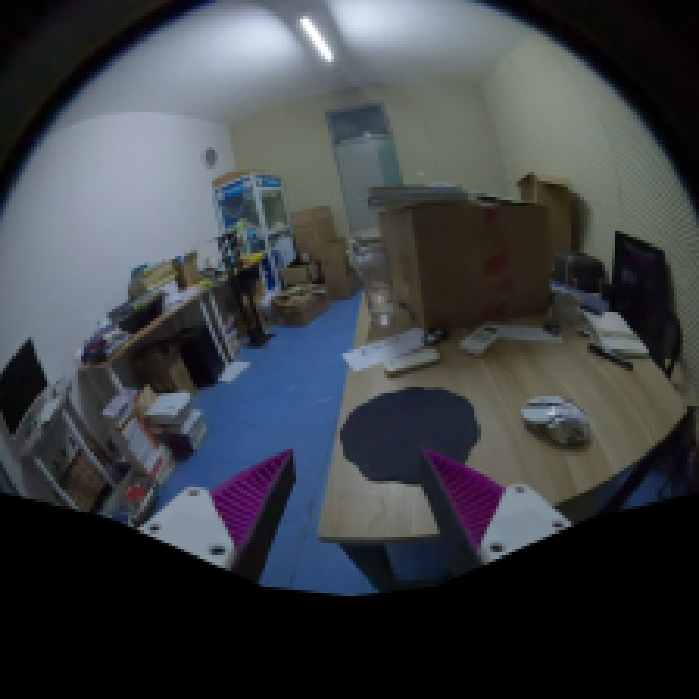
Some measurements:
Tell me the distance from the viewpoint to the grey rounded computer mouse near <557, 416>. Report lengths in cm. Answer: 30.0 centimetres
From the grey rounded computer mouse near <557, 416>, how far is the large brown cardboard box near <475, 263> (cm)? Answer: 41.2 centimetres
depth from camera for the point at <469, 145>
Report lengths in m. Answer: 2.731 metres
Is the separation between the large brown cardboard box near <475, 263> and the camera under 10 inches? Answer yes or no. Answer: no
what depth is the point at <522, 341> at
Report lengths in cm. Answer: 54.5 centimetres
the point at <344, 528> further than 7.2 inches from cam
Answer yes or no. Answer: yes
